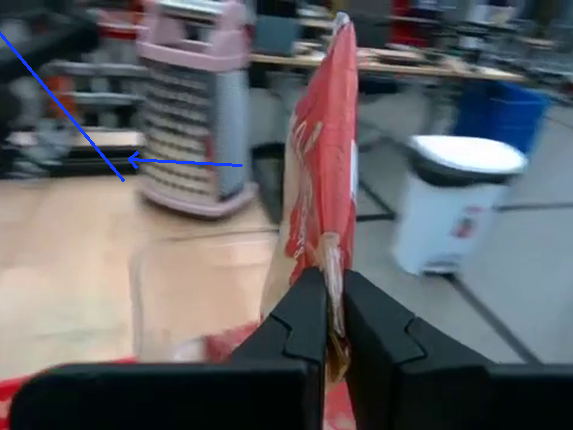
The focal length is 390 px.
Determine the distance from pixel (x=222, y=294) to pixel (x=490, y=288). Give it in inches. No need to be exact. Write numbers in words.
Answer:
sixty-nine inches
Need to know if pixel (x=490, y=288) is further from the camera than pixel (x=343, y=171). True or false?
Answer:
true
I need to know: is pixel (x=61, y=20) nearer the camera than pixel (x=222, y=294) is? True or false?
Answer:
false
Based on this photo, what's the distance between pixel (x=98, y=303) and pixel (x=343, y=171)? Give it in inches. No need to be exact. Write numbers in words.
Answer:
fourteen inches
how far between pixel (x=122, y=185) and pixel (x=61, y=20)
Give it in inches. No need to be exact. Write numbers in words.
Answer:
eleven inches
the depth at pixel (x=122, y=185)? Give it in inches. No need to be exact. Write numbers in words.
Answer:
twenty-three inches
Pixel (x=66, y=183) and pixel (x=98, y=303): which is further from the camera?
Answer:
pixel (x=66, y=183)
